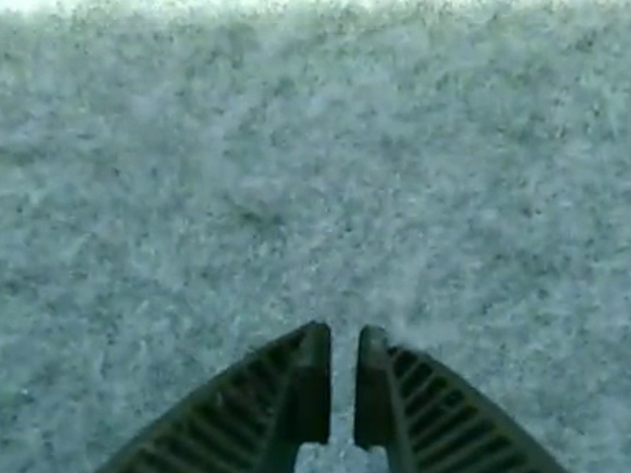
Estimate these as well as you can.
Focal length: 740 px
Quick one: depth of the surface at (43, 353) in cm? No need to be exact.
16 cm.
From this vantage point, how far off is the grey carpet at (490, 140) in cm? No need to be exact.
16 cm.
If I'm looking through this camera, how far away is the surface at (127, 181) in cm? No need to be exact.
16 cm.
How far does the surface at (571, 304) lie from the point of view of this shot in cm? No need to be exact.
15 cm.
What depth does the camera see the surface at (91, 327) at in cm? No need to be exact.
16 cm.
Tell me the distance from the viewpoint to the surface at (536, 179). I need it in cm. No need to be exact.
16 cm.
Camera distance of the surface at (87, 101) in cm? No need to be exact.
17 cm.
